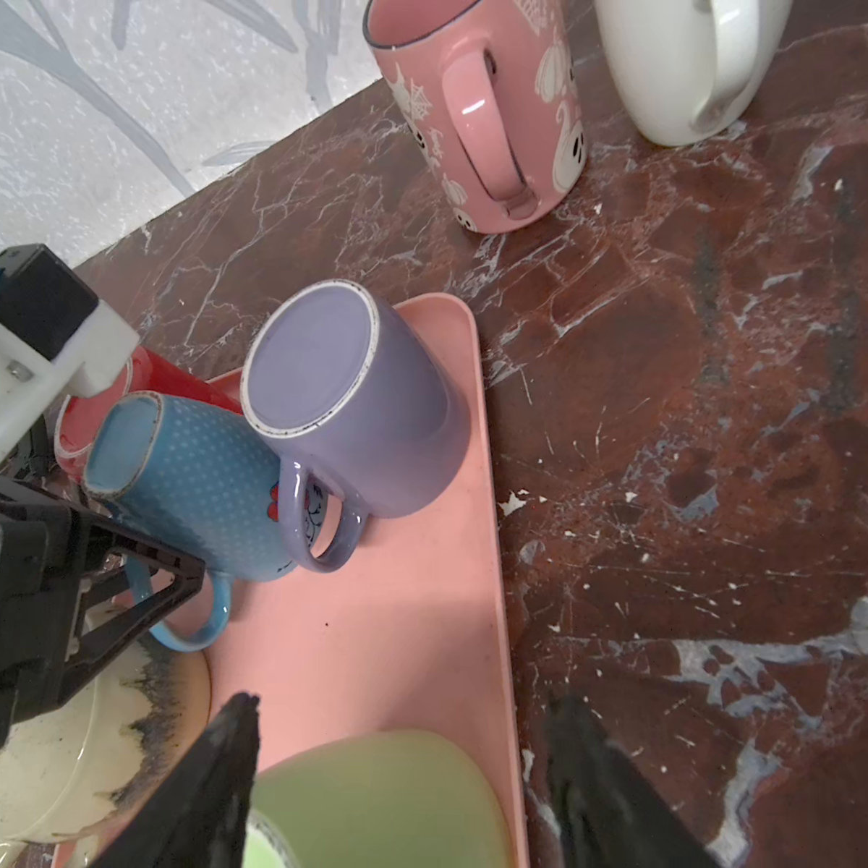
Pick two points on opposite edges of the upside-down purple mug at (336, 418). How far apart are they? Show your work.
Real size ≈ 11.1 cm
Edges: (268, 319), (404, 516)
Size in pixels = √((404 - 268)² + (516 - 319)²) = 239 px
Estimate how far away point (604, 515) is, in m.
0.21
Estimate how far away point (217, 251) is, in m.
0.47
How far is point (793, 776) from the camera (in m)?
0.16
